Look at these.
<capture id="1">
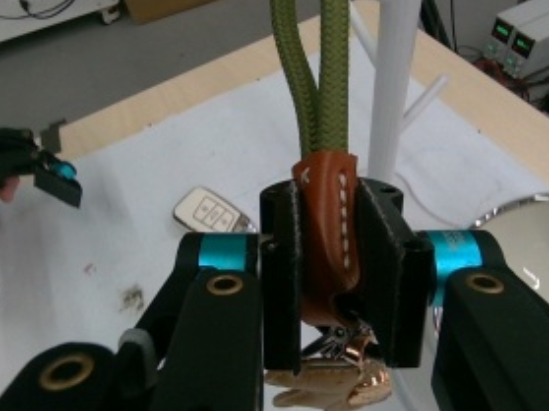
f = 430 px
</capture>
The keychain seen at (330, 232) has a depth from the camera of 3.7 inches.
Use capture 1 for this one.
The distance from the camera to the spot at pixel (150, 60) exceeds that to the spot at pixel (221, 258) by 57.1 inches.
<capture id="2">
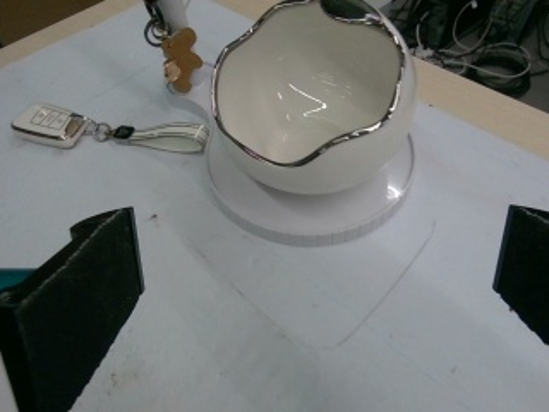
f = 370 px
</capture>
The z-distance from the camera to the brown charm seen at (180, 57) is 12.5 inches.
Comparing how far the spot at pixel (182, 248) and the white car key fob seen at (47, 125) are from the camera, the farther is the white car key fob seen at (47, 125).
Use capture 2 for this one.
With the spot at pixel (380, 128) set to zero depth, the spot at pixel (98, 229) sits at -5.0 inches.
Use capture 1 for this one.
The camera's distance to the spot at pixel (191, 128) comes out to 17.2 inches.
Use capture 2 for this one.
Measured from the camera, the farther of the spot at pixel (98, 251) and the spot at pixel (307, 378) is the spot at pixel (307, 378).
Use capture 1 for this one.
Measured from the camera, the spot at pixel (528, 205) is 9.0 inches away.
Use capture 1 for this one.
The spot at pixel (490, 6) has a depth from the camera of 62.8 inches.
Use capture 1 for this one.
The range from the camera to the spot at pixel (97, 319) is 12.9 inches.
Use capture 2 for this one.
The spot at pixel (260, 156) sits 8.7 inches from the camera.
